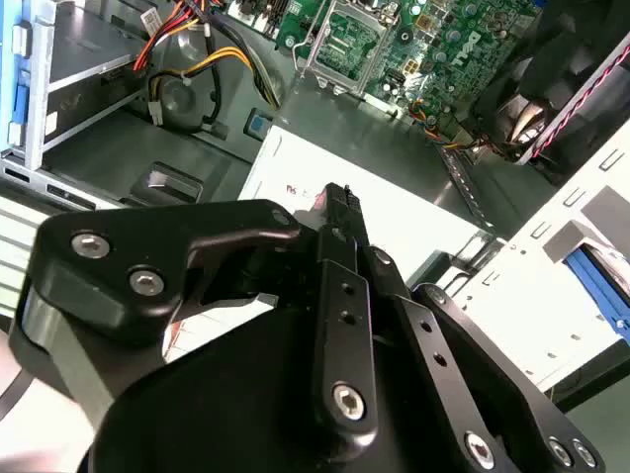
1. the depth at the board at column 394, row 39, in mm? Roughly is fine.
About 292 mm
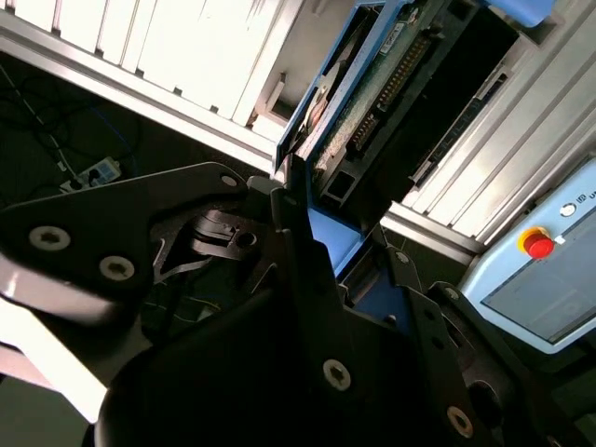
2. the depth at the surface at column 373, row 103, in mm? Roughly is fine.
About 122 mm
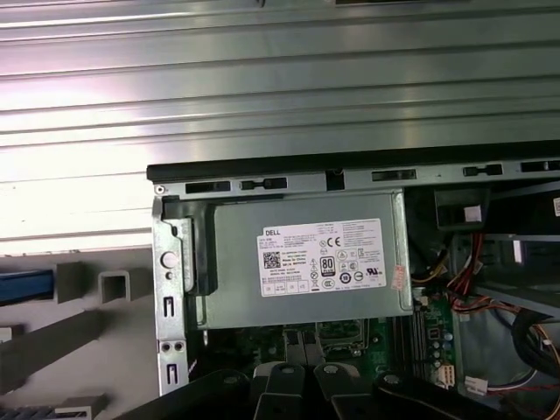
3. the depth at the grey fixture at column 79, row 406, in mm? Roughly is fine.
About 335 mm
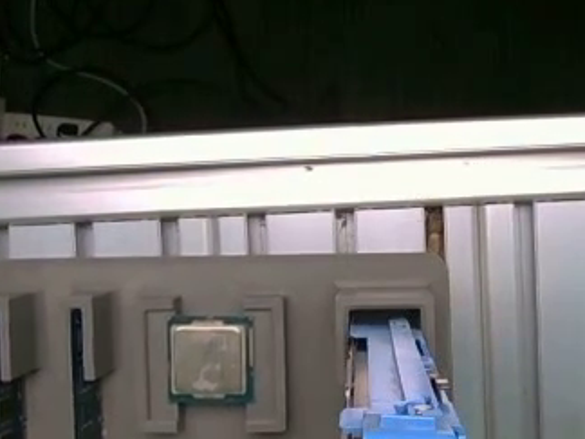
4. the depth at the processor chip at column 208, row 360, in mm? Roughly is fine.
About 309 mm
